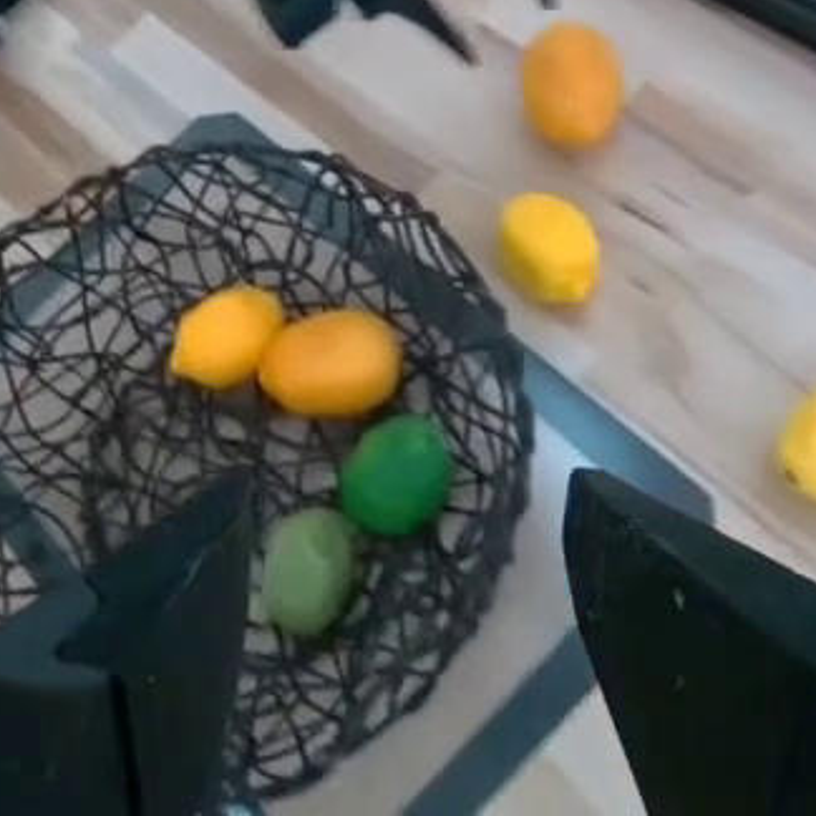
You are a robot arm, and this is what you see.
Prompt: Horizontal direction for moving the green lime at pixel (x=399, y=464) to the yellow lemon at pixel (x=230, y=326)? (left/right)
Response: left

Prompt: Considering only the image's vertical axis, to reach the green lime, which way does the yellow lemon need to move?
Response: down

